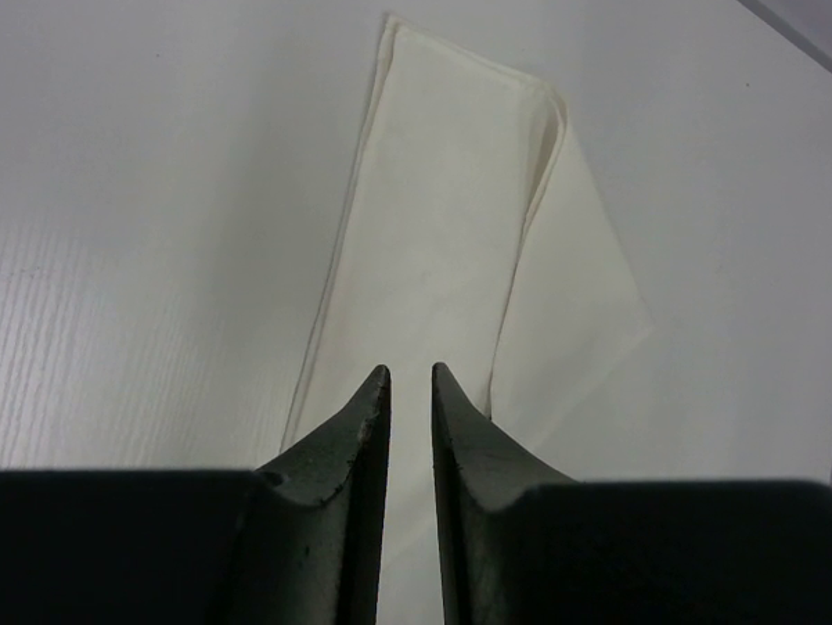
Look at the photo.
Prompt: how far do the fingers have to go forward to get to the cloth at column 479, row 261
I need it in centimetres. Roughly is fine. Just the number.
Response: 21

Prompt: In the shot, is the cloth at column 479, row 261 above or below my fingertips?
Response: above

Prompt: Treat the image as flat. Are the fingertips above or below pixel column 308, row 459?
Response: above

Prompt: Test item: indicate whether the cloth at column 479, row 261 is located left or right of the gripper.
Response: right

